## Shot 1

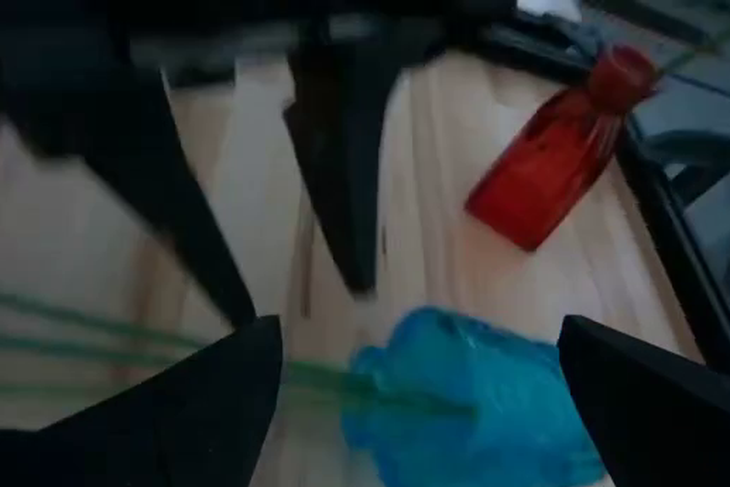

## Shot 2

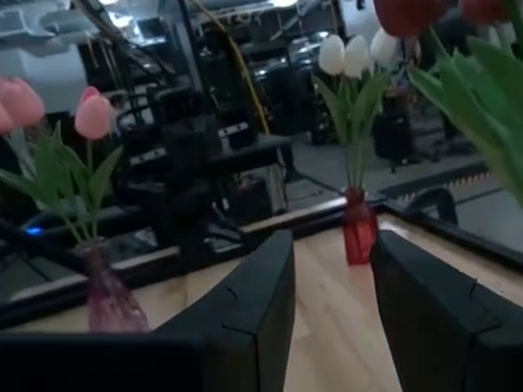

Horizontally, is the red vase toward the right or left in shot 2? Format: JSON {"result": "right"}
